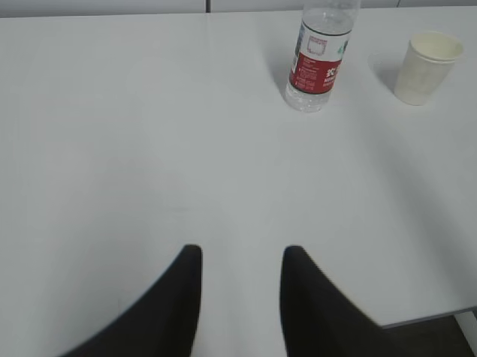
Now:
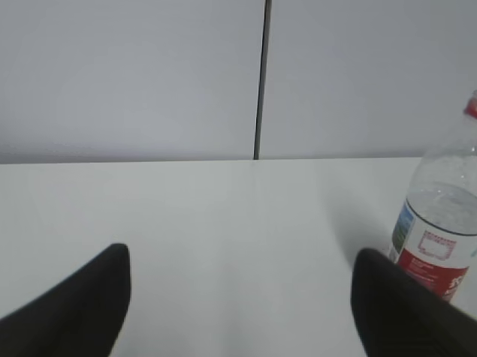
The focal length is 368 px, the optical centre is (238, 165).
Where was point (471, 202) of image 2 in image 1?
[334, 12]
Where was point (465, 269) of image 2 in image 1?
[337, 62]
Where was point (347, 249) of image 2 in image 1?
[273, 71]
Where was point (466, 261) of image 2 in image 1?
[335, 55]
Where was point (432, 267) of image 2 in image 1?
[315, 61]
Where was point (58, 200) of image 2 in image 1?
[50, 45]
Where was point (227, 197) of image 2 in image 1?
[185, 40]
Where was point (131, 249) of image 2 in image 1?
[116, 75]
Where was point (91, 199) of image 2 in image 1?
[75, 43]
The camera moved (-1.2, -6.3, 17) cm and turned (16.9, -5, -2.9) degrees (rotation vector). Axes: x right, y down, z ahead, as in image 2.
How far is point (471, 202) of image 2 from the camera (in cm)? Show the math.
Same point in image 1: (334, 12)
Lens distortion: small
Without the rotation = (334, 12) rotated by (-16.9, 5, 2.9) degrees = (366, 132)
Disparity in x = 366 − 471 = -105 px
Pixels from centre = 366 − 238 = 128 px
Depth = (focal length × move right − pixels from centre × move ahead) / disparity = (368 × (-1.2) − 128 × 17) / (-105) = (-441.6 − 2176) / (-105) = -2617.6 / (-105) = 24.9 cm
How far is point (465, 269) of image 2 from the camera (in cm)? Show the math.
Same point in image 1: (337, 62)
Lens distortion: small
Without the rotation = (337, 62) rotated by (-16.9, 5, 2.9) degrees = (371, 178)
Disparity in x = 371 − 465 = -94 px
Pixels from centre = 371 − 238 = 133 px
Depth = (focal length × move right − pixels from centre × move ahead) / disparity = (368 × (-1.2) − 133 × 17) / (-94) = (-441.6 − 2261) / (-94) = -2702.6 / (-94) = 28.8 cm
